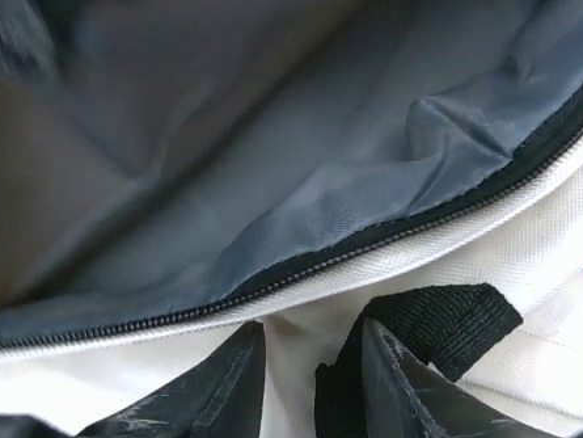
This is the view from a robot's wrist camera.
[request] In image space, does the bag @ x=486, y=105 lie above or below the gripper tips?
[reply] above
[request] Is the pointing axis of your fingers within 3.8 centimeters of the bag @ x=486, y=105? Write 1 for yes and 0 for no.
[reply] 0
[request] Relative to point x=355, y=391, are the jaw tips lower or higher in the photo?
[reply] higher
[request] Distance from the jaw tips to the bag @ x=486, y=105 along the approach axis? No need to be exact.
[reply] 3 centimeters
